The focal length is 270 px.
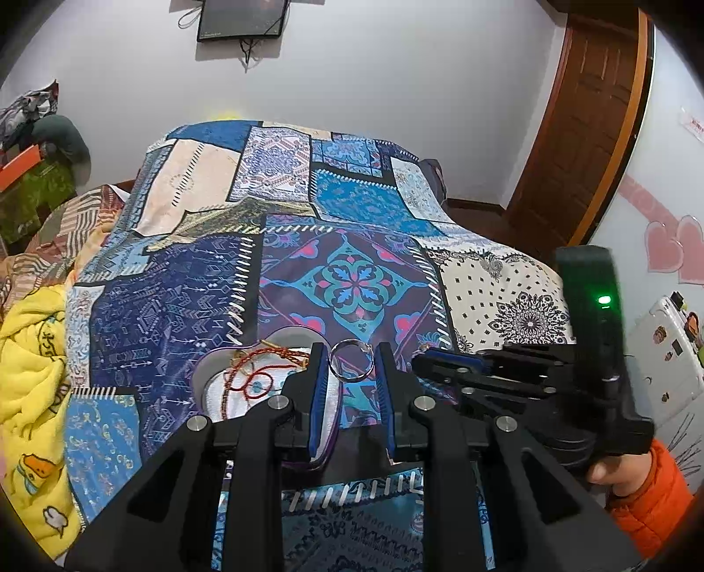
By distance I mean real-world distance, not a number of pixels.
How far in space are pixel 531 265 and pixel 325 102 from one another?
1.30 meters

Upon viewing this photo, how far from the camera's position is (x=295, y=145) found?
62.3cm

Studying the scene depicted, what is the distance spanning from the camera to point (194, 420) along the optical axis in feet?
0.21

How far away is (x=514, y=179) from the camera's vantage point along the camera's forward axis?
1.84m

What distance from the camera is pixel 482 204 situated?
201.1 centimetres

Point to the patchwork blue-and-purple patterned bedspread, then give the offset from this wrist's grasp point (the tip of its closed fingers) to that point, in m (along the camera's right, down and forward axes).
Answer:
(211, 281), offset (-0.135, -0.037, 0.103)

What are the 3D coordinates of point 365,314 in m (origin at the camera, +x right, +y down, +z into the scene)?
(0.012, 0.029, 0.253)

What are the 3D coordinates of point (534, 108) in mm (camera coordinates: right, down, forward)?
(1416, -1364, 1417)

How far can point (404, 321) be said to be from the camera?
26.1cm

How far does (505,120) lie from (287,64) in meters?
1.52

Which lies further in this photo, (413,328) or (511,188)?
(511,188)

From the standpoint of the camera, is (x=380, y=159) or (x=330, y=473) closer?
(x=330, y=473)

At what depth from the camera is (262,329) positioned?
21.6 centimetres

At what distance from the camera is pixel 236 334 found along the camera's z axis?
20.4 cm

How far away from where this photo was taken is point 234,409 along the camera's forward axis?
14.5 centimetres

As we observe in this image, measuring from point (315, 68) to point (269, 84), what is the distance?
24.2cm

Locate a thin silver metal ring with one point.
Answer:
(350, 359)

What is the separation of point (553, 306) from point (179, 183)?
0.66 m
